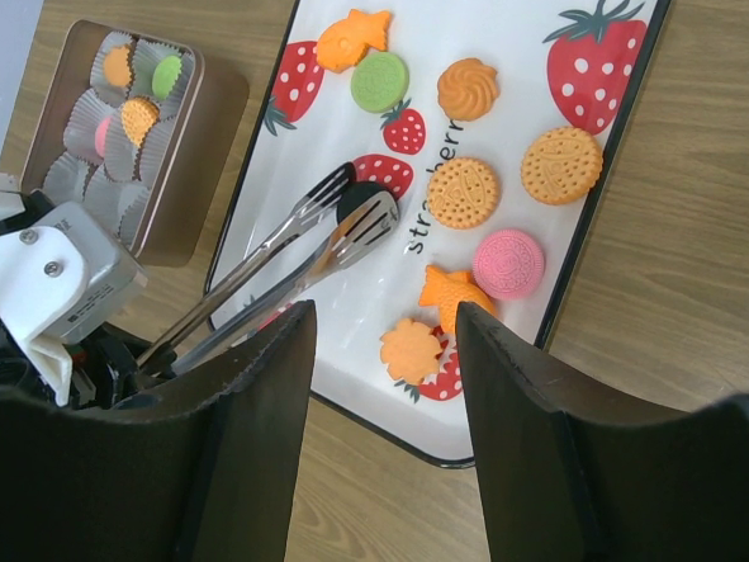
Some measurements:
If the camera's axes are x right, y up, z forward, what are the coordinates of the orange flower-shaped cookie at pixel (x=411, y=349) relative to the camera, in centimetres?
Answer:
(1.7, -5.8, 32.4)
